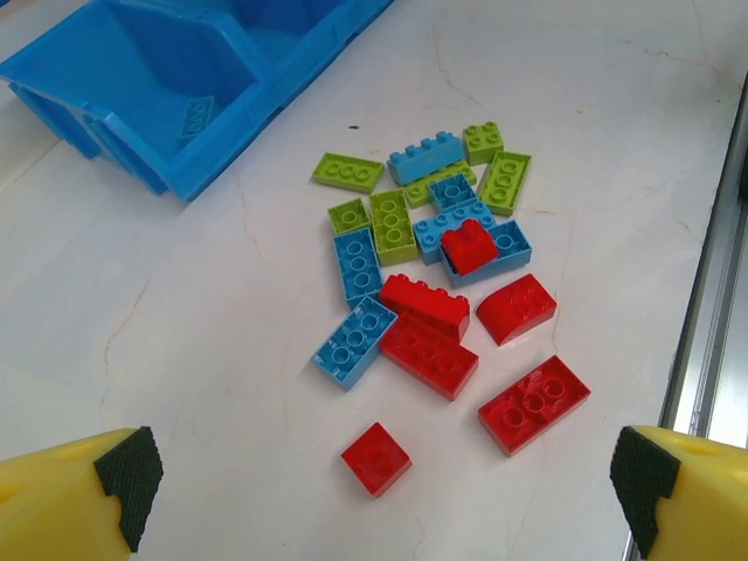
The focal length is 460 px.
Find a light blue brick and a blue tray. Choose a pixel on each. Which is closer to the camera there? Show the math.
Light blue brick: at (411, 164), depth ~ 40.6 cm
Blue tray: at (159, 87), depth ~ 58.5 cm
Depths: 40.6 < 58.5
Answer: light blue brick
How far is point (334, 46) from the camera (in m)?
0.53
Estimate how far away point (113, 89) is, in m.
0.55
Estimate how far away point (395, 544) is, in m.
0.28
